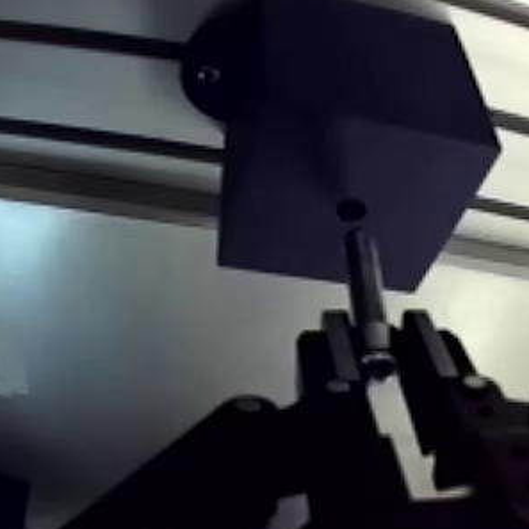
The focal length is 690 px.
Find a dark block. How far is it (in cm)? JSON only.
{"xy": [341, 105], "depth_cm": 18.9}
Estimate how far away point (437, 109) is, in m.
0.199
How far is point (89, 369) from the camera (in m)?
0.412
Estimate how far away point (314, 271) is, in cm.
23.9
